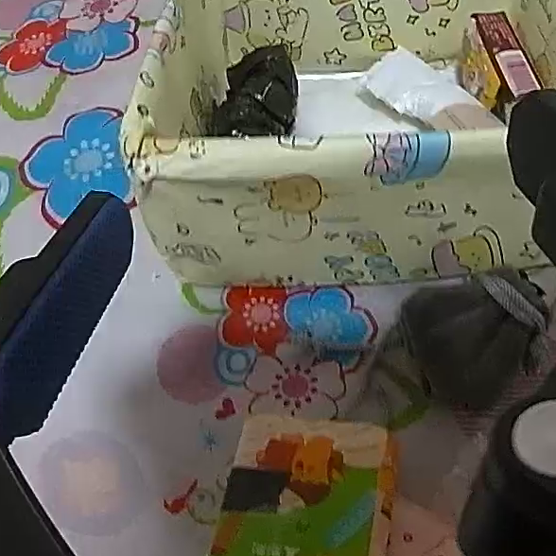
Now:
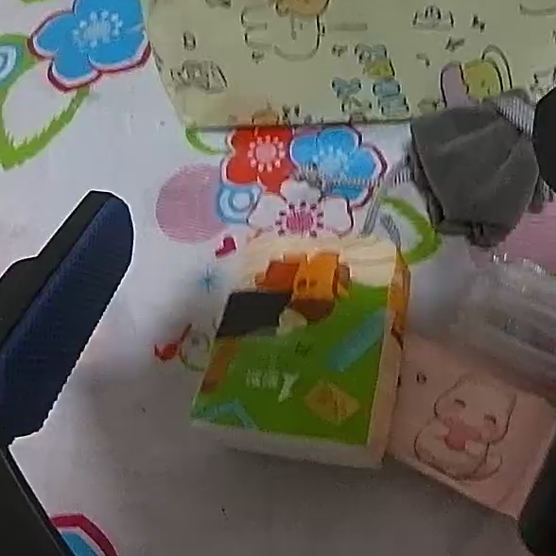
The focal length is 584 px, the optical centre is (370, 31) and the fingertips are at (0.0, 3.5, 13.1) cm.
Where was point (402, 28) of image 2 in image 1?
[394, 218]
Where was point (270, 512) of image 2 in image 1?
out of view
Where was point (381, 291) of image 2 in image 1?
[372, 473]
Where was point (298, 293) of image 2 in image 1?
[296, 475]
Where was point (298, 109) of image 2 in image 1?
[291, 277]
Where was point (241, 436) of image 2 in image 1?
out of view
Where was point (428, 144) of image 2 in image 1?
[418, 327]
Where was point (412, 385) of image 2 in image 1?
[399, 543]
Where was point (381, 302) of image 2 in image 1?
[372, 483]
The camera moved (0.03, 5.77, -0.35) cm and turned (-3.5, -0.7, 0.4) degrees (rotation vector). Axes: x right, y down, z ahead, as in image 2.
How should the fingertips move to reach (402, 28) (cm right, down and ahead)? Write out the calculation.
Match in image 1: (394, 218)
Lens distortion: small
Corrected for the turn = (394, 218) rotated by (3.5, 0.7, -0.4) degrees = (402, 179)
Disparity in y = 179 - 28 = 151 px
Pixels from centre = 179 - 31 = 148 px
Depth = (focal length · move down - pixels from centre · move ahead) / disparity = (584 · 5.77 - 148 · (-0.35)) / 151 = (3369.68 - (-51.8)) / 151 = 3421.48 / 151 = 22.7 cm
Right of the camera = (x - centre x) · depth / focal length = (402 - 370) · 22.7 / 584 = 1.2 cm
Down from the camera = (y - centre y) · depth / focal length = (28 - 31) · 22.7 / 584 = -0.1 cm
From the fingertips = (right, down, depth) - fingertips = (1.2, -0.1, 22.7) - (0.0, 3.5, 13.1) = (1.2, -3.6, 9.6) cm
If I closed now, would that point be between the fingertips? no
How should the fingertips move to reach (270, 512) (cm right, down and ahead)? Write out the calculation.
Match in image 1: out of view, so can't triangulate
Depth ≈ 12.7 cm
Right of the camera ≈ -2.9 cm
Down from the camera ≈ 14.2 cm
From the fingertips = (right, down, depth) - fingertips = (-2.9, 14.2, 12.7) - (0.0, 3.5, 13.1) = (-2.9, 10.7, -0.4) cm
If I closed now, would that point be between the fingertips? no
